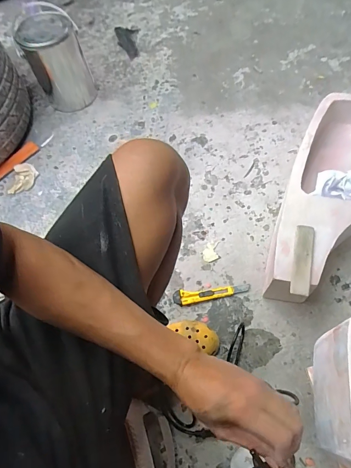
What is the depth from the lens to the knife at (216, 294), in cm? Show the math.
Opposite edges: (173, 297), (248, 291)
Physical size across the line of sight ≈ 18.1 cm
Size in pixels = √((248 - 173)² + (297 - 291)²) = 75 px
Focal length ≈ 320 px
Depth = focal length × physical size / size in pixels = 320 × 18.1 / 75 = 77.2 cm
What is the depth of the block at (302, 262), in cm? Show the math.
Opposite edges: (305, 225), (299, 298)
Physical size across the line of sight ≈ 14.8 cm
Size in pixels = √((305 - 299)² + (298 - 225)²) = 73 px
Depth = focal length × physical size / size in pixels = 320 × 14.8 / 73 = 64.9 cm
